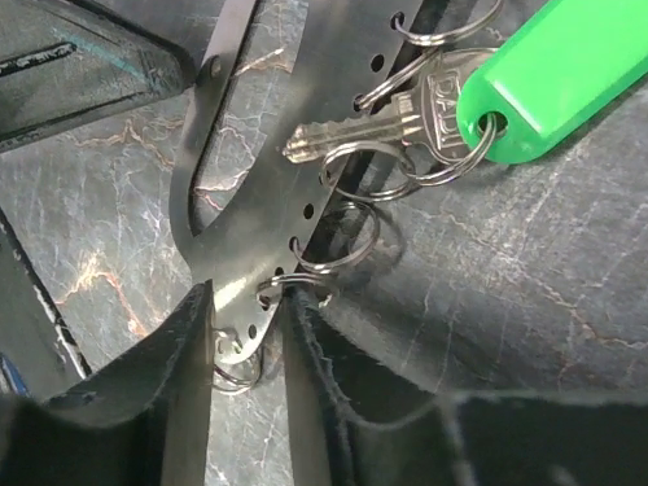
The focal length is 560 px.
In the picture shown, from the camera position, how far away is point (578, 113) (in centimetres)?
10.9

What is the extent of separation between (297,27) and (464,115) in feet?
0.223

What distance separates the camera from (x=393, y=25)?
0.142 m

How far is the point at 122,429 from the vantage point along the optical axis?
0.051 meters

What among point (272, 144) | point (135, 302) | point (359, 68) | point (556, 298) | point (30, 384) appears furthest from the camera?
point (30, 384)

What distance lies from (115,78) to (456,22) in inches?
4.02

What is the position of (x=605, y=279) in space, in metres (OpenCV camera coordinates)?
(0.054, 0.007, 0.115)

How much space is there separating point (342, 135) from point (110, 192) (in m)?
0.135

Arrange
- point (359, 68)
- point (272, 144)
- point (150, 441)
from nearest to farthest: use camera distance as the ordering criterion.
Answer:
point (150, 441) < point (359, 68) < point (272, 144)

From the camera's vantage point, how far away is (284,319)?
14.8cm

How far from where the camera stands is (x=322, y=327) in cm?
11.1

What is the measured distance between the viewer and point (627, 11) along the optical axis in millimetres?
103

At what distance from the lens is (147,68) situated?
169 mm

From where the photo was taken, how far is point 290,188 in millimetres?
164

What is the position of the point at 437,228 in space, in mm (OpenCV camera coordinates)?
(26, -3, 137)

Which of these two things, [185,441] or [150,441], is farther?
[185,441]

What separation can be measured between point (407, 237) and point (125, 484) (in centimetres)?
10.1

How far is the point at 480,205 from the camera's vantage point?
0.427 ft

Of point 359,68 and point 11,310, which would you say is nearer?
point 359,68

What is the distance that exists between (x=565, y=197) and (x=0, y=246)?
321 millimetres

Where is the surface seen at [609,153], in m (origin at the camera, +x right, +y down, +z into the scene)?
(0.054, -0.017, 0.114)

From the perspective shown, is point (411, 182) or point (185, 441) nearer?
point (185, 441)

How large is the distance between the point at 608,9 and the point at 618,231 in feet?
0.132
